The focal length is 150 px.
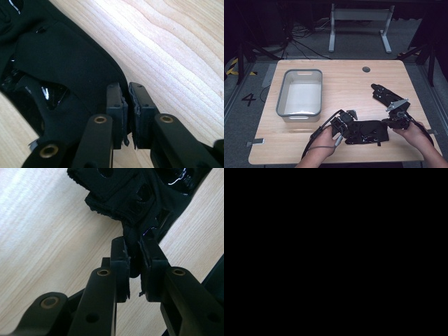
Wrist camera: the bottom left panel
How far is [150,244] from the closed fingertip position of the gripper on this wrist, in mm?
18

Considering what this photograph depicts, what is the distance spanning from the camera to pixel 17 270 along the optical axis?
13.5 cm

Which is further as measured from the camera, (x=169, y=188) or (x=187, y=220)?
(x=187, y=220)

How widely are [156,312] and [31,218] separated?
0.148m

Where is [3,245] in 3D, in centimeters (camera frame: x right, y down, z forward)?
(-9.0, -0.6, 13.2)

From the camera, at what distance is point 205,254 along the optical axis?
0.154 metres

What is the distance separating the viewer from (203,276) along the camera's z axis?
157mm

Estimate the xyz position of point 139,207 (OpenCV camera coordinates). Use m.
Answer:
(0.018, -0.028, 0.096)

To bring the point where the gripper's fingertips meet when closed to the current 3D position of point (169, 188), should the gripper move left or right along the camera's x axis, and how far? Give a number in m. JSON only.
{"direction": "right", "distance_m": 0.025}

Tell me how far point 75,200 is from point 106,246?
0.047 meters

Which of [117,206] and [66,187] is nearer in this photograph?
[117,206]

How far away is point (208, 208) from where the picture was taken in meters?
0.148

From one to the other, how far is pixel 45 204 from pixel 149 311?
0.462ft

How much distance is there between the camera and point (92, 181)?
3.66 inches

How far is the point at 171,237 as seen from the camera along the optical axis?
5.81 inches

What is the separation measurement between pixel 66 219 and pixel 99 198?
5.0 centimetres

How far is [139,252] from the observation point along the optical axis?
0.098 m

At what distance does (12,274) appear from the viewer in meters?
0.135

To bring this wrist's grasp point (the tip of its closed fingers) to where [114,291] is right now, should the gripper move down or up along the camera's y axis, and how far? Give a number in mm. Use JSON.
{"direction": "down", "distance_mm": 21}

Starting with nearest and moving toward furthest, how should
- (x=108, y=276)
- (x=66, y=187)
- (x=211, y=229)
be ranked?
(x=108, y=276), (x=66, y=187), (x=211, y=229)

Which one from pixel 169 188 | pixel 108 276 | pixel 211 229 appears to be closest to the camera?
pixel 108 276

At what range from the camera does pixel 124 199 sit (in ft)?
0.313

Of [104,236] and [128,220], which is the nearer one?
[128,220]

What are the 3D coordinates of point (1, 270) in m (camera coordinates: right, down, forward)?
(-0.093, 0.016, 0.134)

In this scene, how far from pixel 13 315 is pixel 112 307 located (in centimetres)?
12.6

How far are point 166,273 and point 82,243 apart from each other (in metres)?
0.085

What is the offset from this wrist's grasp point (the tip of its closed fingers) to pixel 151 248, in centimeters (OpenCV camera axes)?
(1.2, 0.2, -1.8)
